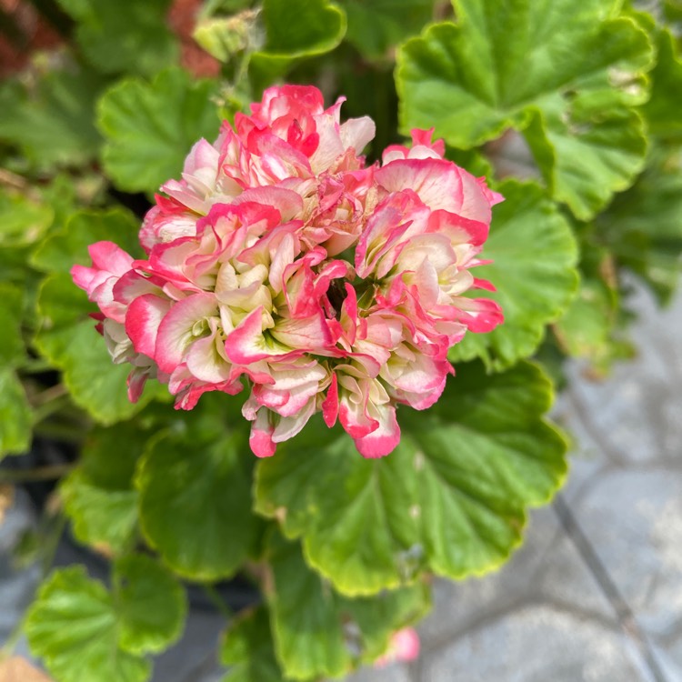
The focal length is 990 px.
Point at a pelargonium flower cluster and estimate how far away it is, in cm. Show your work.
Location: (301, 275)
Endpoints: (97, 304), (483, 242)
Size in pixels = √((483 − 97)² + (304 − 242)²) = 391 px
Actual size ≈ 8.4 cm
Depth = focal length × actual size ÷ size in pixels = 990 × 8.4 ÷ 391 = 21.3 cm
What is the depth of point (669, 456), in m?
0.472
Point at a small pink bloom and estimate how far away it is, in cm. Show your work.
Location: (401, 648)
Endpoints: (375, 666), (416, 634)
Size in pixels = √((416 − 375)² + (666 − 634)²) = 52 px
Actual size ≈ 2.0 cm
Depth = focal length × actual size ÷ size in pixels = 990 × 2.0 ÷ 52 = 38.1 cm
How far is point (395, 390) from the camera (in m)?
0.220
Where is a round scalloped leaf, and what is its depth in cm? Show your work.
Location: (422, 486)
Endpoints: (288, 535), (558, 434)
Size in pixels = √((558 − 288)² + (535 − 434)²) = 288 px
Actual size ≈ 8.3 cm
Depth = focal length × actual size ÷ size in pixels = 990 × 8.3 ÷ 288 = 28.5 cm
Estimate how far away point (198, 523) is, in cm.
30.0
